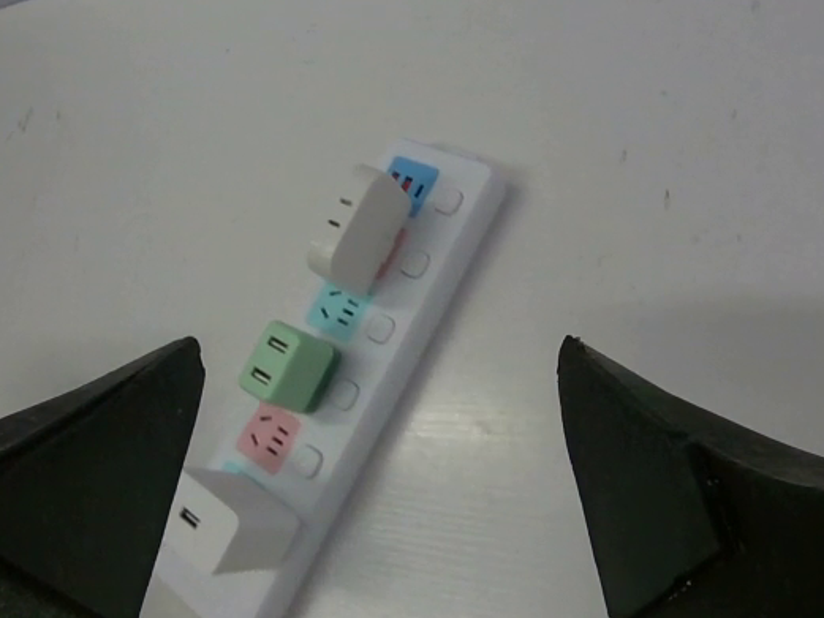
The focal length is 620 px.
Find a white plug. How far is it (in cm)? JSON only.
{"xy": [351, 244], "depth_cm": 32.8}
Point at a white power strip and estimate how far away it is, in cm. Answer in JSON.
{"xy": [380, 334], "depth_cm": 35.1}
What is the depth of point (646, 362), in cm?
32.3
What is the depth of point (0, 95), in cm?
65.2
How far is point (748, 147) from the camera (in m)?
0.339
